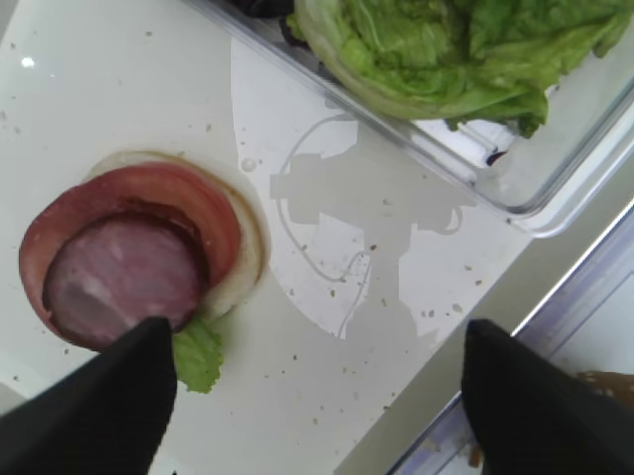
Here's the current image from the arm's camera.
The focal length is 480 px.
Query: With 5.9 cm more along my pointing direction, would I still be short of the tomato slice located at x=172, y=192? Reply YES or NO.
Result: YES
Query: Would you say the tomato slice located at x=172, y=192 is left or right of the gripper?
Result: left
